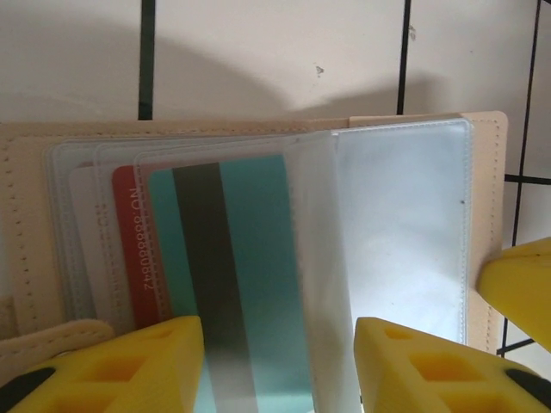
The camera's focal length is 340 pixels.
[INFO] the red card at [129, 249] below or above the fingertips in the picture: above
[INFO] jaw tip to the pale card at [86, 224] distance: 5.7 cm
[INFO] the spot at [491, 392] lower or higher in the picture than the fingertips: lower
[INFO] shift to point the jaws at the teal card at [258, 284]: left: 0.6 cm; up: 1.3 cm
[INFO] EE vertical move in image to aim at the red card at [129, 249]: up
